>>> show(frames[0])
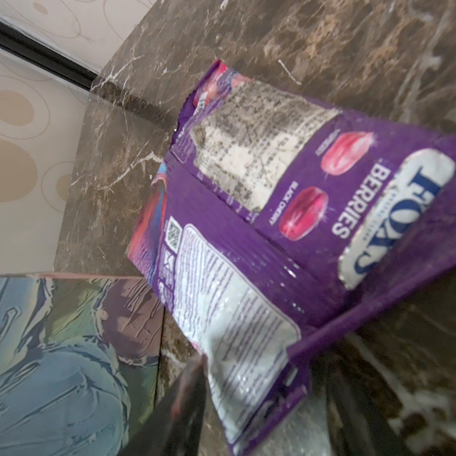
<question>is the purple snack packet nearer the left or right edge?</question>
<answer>right</answer>
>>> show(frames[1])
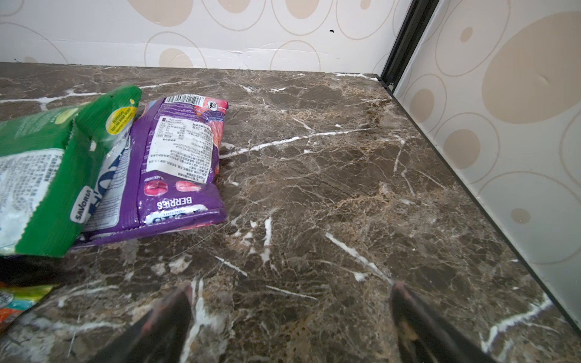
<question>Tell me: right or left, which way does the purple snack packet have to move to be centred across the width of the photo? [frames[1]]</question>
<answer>right</answer>
